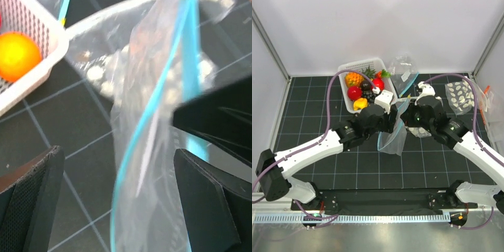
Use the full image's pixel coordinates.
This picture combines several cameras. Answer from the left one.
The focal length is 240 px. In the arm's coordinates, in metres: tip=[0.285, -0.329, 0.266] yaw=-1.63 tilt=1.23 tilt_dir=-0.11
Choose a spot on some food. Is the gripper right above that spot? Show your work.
Food: at (14, 56)
Spot straight below the gripper: (101, 190)
Error right in the image: about -0.134 m
Error up in the image: about 0.180 m
Image right, in the arm's axes = (cos(yaw), sin(yaw)) = (cos(-1.63), sin(-1.63)) = (-0.059, -0.998)
Image up, in the arm's axes = (-sin(yaw), cos(yaw)) = (0.998, -0.059)
Move = error right * image right + error up * image up = -0.134 * (-0.059, -0.998) + 0.180 * (0.998, -0.059) = (0.188, 0.123) m
Goal = tip + move = (0.285, -0.329) + (0.188, 0.123) = (0.473, -0.206) m
Distance to move = sqrt(0.188^2 + 0.123^2) = 0.225 m
Lined up (within 0.02 m)? 0.225 >= 0.02, so no
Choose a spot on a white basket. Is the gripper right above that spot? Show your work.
White basket: at (45, 26)
Spot straight below the gripper: (101, 190)
Error right in the image: about -0.092 m
Error up in the image: about 0.223 m
Image right, in the arm's axes = (cos(yaw), sin(yaw)) = (cos(-1.63), sin(-1.63)) = (-0.059, -0.998)
Image up, in the arm's axes = (-sin(yaw), cos(yaw)) = (0.998, -0.059)
Move = error right * image right + error up * image up = -0.092 * (-0.059, -0.998) + 0.223 * (0.998, -0.059) = (0.228, 0.079) m
Goal = tip + move = (0.285, -0.329) + (0.228, 0.079) = (0.513, -0.250) m
Distance to move = sqrt(0.228^2 + 0.079^2) = 0.241 m
Lined up (within 0.02 m)? 0.241 >= 0.02, so no
